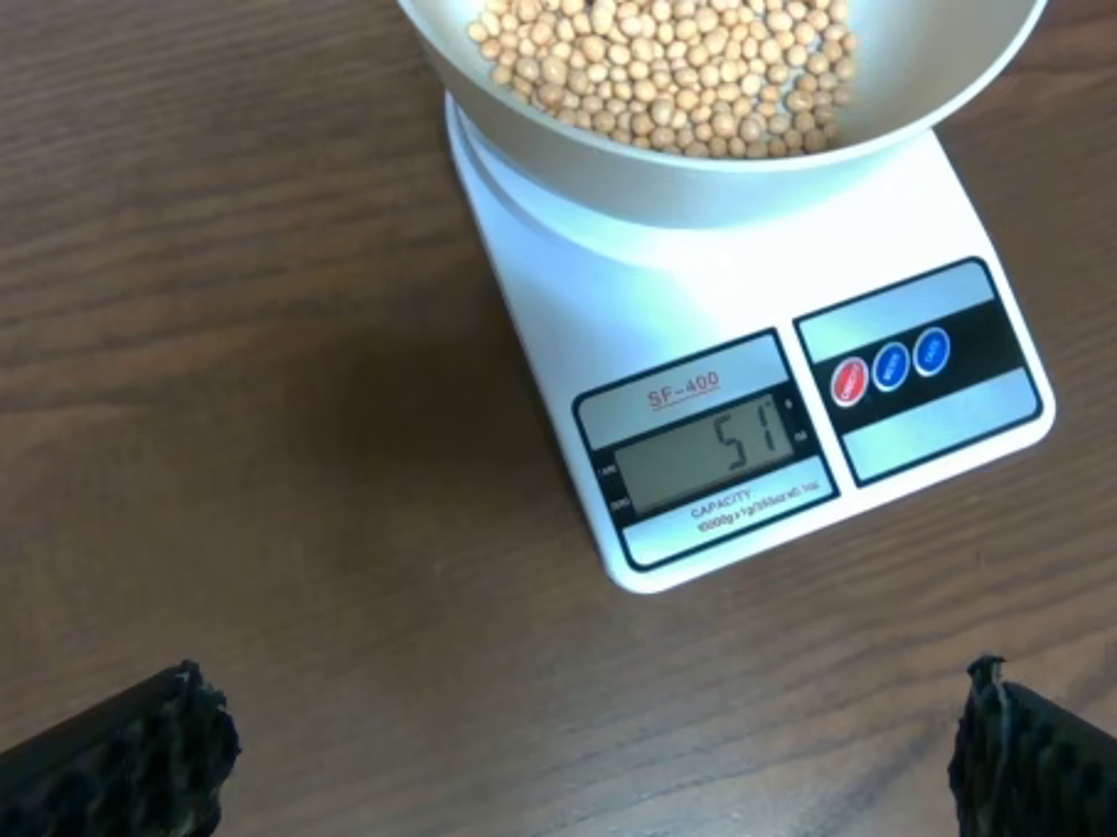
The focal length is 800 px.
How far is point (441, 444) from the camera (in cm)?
25.3
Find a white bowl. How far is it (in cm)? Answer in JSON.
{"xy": [941, 45], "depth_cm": 21.3}
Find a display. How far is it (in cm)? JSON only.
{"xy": [722, 446], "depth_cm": 24.0}
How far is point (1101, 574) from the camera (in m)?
0.25
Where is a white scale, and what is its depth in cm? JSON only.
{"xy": [786, 365], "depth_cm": 24.4}
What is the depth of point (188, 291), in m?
0.26
